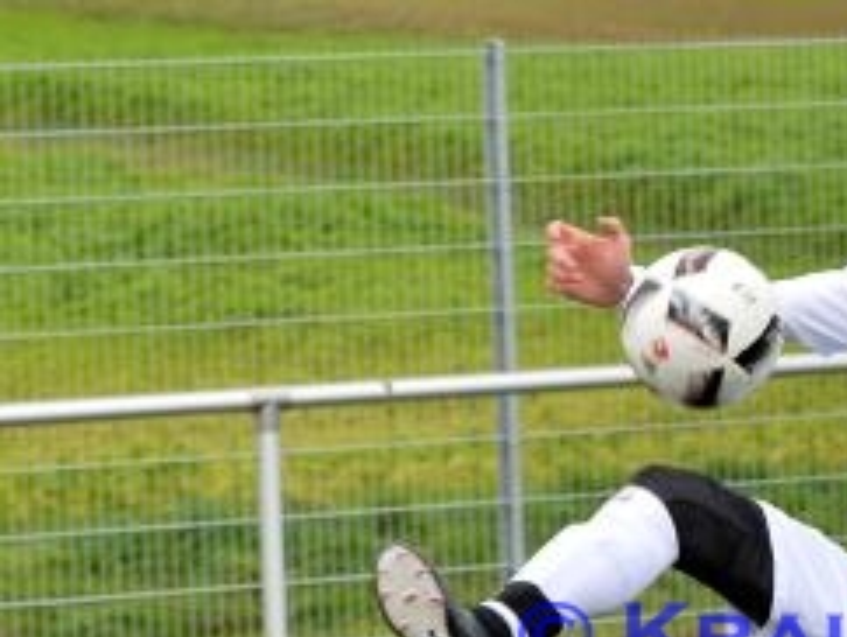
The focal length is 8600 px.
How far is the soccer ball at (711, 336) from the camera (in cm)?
1479.7
